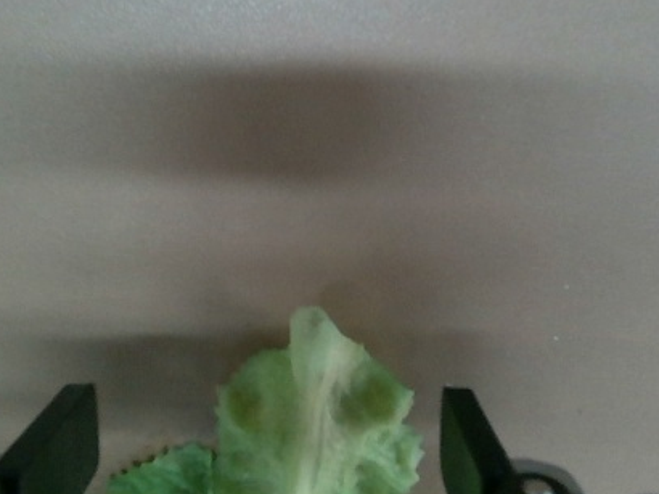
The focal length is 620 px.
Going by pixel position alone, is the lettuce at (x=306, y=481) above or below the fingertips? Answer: below
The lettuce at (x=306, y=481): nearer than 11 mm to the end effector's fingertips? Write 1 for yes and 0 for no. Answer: 0
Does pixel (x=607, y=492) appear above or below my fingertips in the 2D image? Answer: below
